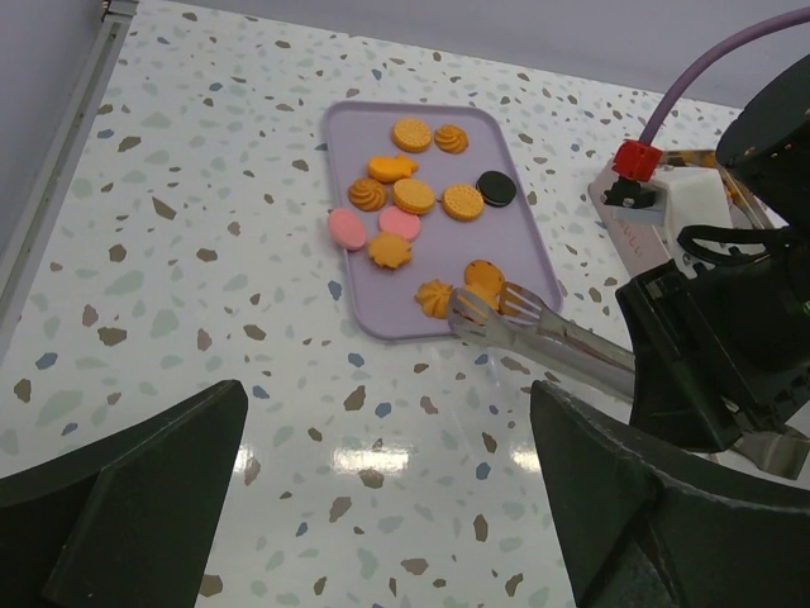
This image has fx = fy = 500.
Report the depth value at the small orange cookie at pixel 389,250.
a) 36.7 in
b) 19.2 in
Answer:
b
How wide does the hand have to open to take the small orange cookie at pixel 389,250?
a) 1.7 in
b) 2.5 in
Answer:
a
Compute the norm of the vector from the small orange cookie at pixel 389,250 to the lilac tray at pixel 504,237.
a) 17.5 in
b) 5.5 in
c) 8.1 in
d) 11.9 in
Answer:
b
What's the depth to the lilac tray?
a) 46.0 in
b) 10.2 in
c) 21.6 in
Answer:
c
